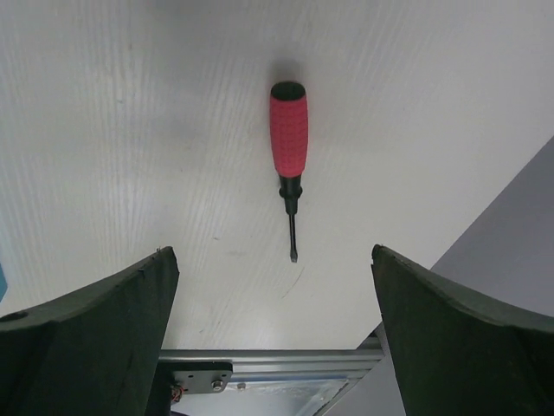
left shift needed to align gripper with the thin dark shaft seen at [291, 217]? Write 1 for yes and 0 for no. 0
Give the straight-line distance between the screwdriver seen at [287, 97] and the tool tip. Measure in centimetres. Something like 8.2 centimetres.
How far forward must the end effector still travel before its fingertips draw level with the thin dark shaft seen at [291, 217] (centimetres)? The thin dark shaft seen at [291, 217] is 7.4 centimetres ahead.
